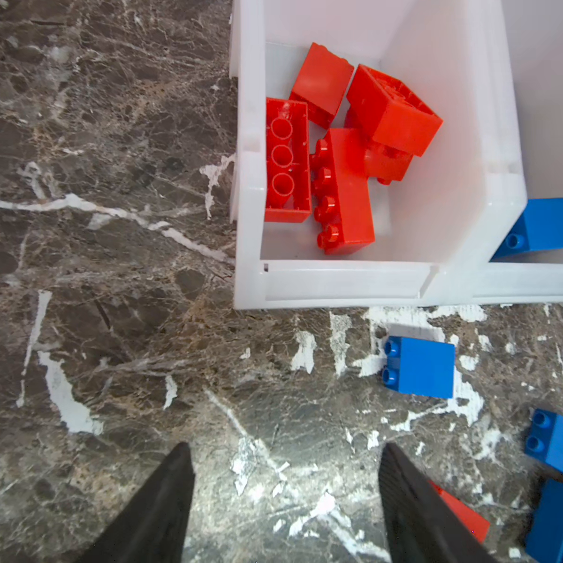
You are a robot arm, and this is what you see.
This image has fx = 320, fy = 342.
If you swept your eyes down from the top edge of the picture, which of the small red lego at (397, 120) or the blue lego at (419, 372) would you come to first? the small red lego
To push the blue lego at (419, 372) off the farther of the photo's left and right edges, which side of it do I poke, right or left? right
